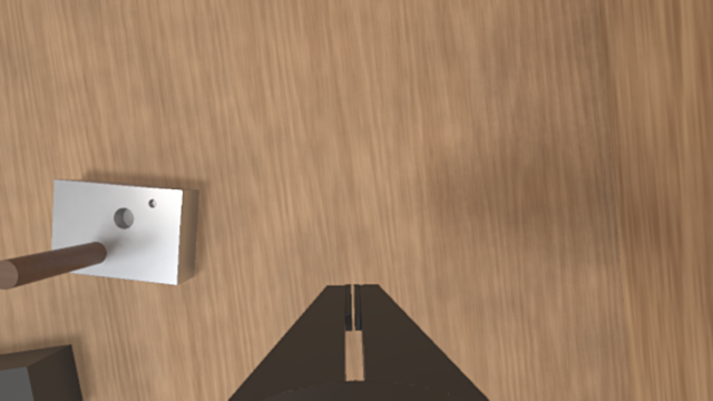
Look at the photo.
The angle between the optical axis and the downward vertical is 6°.
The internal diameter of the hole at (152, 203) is 6 mm.
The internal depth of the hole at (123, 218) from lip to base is 9 mm.
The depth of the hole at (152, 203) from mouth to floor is 5 mm.
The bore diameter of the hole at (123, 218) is 15 mm.
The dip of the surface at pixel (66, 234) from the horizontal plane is 0°.
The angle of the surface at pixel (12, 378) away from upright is 90°.
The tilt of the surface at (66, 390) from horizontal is 90°.
